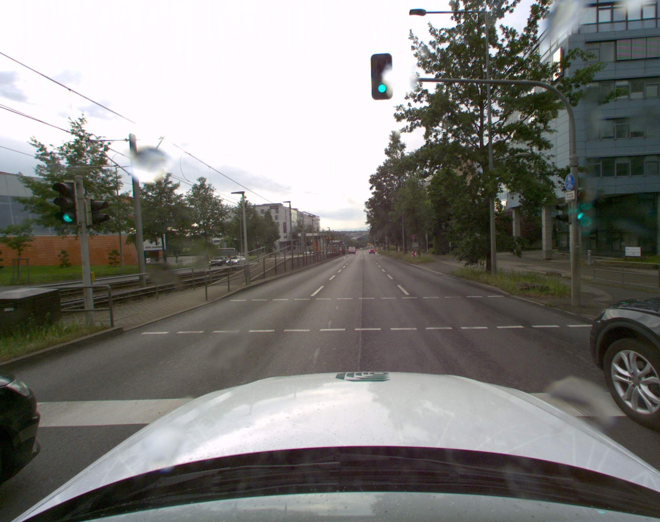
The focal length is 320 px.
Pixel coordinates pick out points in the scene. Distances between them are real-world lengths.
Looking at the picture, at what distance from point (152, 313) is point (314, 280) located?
9.03 metres

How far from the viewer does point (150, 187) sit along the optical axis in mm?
41700

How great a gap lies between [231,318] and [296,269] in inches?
695

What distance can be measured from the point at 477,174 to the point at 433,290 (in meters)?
7.23

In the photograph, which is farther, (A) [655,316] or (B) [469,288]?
(B) [469,288]

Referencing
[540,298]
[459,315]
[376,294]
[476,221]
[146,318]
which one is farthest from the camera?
[476,221]

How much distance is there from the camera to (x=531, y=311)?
7.38 meters

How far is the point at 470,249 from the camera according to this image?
14.8 meters

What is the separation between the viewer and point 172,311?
8.94 m

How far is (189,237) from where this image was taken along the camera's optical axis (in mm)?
53451

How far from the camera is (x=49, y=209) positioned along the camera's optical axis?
93.9 feet

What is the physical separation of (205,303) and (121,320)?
2.53 meters

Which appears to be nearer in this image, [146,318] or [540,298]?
[146,318]

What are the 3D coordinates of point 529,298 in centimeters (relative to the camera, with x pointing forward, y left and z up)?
(909, -591, -109)

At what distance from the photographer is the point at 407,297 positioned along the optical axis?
10.3 metres

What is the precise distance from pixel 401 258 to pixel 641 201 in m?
24.1

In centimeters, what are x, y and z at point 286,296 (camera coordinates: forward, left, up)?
(1151, 148, -120)

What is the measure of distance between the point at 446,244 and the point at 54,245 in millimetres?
51267

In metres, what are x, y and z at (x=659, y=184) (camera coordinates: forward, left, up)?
(26.10, -29.35, 6.69)

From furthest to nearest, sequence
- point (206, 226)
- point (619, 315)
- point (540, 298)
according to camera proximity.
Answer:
point (206, 226), point (540, 298), point (619, 315)

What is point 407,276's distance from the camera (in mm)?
18355

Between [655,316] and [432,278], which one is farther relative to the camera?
[432,278]

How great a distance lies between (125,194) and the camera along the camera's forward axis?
3327 centimetres
